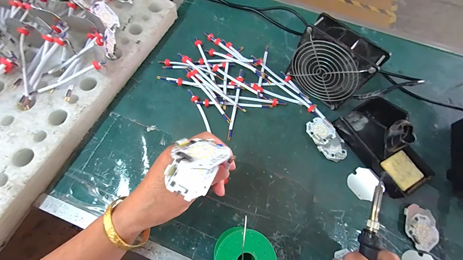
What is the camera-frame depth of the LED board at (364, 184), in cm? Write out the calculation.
Opposite edges: (362, 167), (362, 200)
Physical size across the line of sight ≈ 5.3 cm
Size in pixels = 200 − 167 = 33 px
Focal length ≈ 200 px
Distance = focal length × physical size ÷ size in pixels = 200 × 5.3 ÷ 33 = 32.1 cm
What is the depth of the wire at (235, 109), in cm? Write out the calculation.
Opposite edges: (242, 69), (229, 140)
Physical size across the line of sight ≈ 13.3 cm
Size in pixels = √((242 − 229)² + (140 − 69)²) = 72 px
Distance = focal length × physical size ÷ size in pixels = 200 × 13.3 ÷ 72 = 36.9 cm
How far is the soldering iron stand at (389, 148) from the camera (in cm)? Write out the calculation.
Opposite edges: (357, 105), (422, 185)
Physical size across the line of sight ≈ 16.3 cm
Size in pixels = √((422 − 357)² + (185 − 105)²) = 103 px
Distance = focal length × physical size ÷ size in pixels = 200 × 16.3 ÷ 103 = 31.7 cm
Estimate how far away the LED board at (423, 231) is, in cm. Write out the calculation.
Opposite edges: (408, 205), (432, 248)
Physical size across the line of sight ≈ 7.3 cm
Size in pixels = √((432 − 408)² + (248 − 205)²) = 49 px
Distance = focal length × physical size ÷ size in pixels = 200 × 7.3 ÷ 49 = 29.8 cm
